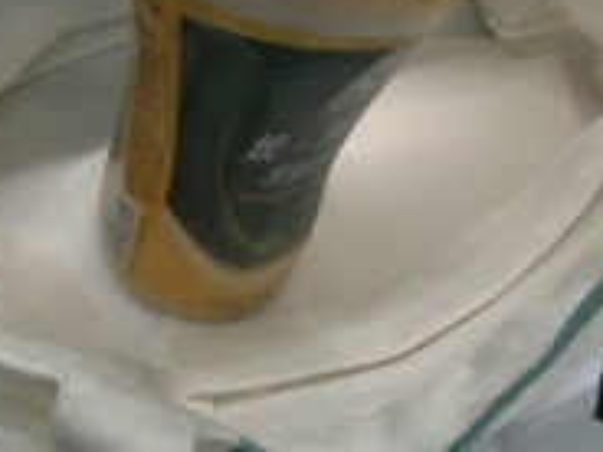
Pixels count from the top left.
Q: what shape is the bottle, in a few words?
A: rounded, roughly cylindrical
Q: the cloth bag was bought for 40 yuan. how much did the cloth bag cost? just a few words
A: 40 yuan
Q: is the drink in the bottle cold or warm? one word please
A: unknown
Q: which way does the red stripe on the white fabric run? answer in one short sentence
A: the stripe on the white fabric is green, not red, and it runs diagonally.
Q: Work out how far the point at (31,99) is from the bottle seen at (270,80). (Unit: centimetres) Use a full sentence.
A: As the crow flies, the point at (31,99) to the bottle seen at (270,80) is 13.7 cm.
